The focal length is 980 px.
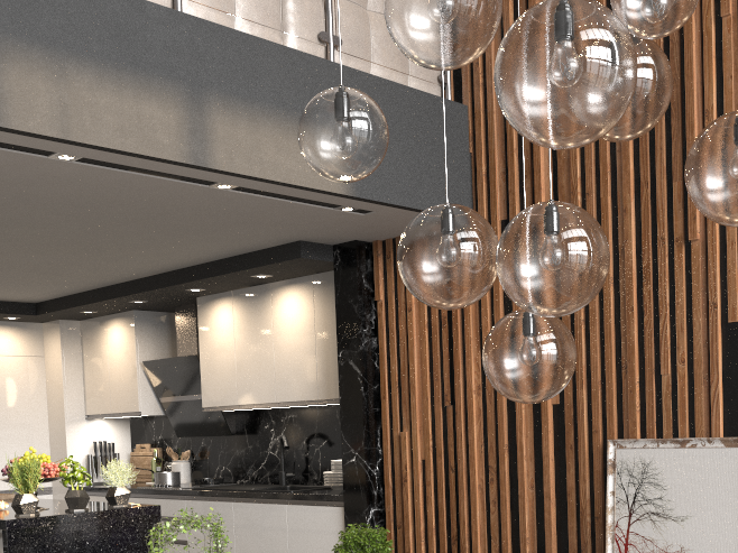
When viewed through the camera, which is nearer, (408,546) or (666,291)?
(666,291)

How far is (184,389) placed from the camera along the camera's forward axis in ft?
25.1

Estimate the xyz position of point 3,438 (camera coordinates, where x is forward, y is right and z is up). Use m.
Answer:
(8.29, -3.03, -1.34)

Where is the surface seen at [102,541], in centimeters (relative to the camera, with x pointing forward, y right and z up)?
(535, -147, -145)

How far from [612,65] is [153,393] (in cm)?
684

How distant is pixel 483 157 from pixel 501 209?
11.8 inches

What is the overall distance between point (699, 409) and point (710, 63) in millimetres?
1515

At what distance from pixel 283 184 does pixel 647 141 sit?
169 centimetres

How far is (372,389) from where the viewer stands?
19.1 feet

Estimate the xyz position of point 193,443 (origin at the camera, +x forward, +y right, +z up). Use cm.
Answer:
(806, -144, -136)

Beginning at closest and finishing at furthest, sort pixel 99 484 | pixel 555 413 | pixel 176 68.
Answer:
pixel 176 68 < pixel 555 413 < pixel 99 484

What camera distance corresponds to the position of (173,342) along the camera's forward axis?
8.20 metres

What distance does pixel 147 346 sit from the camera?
26.3ft

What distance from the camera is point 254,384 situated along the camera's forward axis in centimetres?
684

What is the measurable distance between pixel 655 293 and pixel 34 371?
229 inches

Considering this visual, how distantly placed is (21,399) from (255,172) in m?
4.93

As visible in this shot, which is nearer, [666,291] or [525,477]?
[666,291]

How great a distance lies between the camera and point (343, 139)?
2.04 meters

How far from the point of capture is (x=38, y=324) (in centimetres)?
867

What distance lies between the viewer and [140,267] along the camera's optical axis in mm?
6650

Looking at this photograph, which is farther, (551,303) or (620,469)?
(620,469)

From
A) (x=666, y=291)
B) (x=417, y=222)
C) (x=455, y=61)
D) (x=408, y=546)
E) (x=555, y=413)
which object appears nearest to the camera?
(x=455, y=61)

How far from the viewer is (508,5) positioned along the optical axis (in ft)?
17.6
